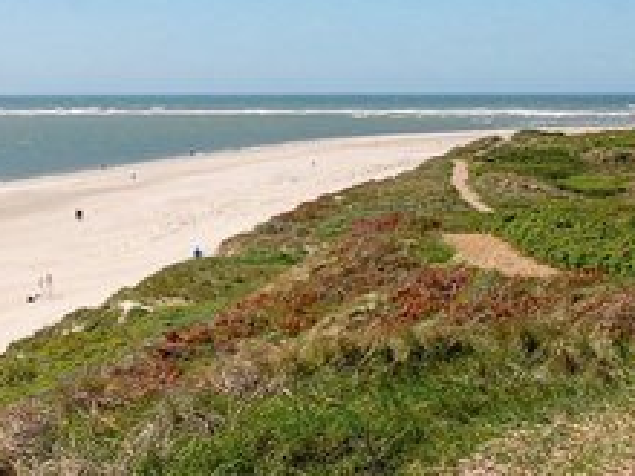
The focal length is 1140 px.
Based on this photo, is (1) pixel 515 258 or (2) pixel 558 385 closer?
(2) pixel 558 385

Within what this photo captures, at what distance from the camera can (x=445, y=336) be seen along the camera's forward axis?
1746 centimetres

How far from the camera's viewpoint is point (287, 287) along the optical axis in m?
27.3

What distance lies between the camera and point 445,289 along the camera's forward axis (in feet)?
75.6

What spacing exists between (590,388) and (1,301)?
28425 mm

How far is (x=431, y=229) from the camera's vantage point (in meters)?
35.0

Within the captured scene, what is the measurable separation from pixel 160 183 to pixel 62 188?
6652mm

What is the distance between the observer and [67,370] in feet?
73.0

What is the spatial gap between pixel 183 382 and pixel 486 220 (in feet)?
67.6

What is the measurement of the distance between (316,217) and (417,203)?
4212 millimetres

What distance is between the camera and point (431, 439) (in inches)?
526

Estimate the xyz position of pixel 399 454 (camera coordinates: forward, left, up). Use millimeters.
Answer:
(12807, -891, -2337)

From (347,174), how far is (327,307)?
187 feet

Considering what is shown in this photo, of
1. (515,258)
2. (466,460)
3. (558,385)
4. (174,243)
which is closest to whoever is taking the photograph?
(466,460)

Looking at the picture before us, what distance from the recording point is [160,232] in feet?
184

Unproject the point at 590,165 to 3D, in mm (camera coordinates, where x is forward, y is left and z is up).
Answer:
(58390, -13863, 3705)

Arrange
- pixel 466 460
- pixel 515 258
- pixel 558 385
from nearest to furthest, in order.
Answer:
pixel 466 460 → pixel 558 385 → pixel 515 258

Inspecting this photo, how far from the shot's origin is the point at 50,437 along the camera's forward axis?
48.2ft

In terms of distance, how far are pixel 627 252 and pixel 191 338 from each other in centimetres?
1188

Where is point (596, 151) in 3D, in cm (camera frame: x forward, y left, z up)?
(6280, -1525, 478)

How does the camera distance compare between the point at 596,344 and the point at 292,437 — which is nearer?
the point at 292,437

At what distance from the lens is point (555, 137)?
247 ft

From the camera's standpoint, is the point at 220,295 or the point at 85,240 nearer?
the point at 220,295
